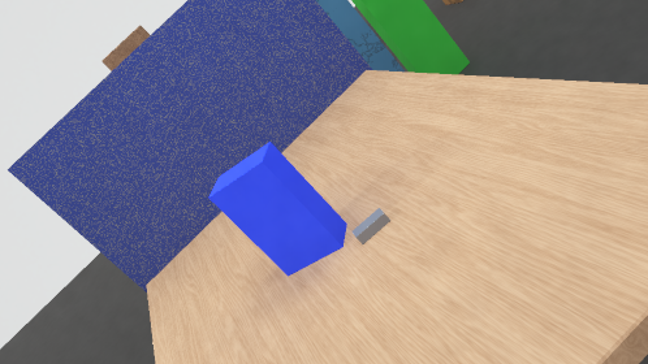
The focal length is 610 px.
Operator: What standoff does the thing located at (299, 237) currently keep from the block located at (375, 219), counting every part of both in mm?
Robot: 27
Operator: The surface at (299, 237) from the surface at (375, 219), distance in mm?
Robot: 111
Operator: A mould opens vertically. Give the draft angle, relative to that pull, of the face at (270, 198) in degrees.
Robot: 0
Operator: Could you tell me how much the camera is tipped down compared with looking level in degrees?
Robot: 21
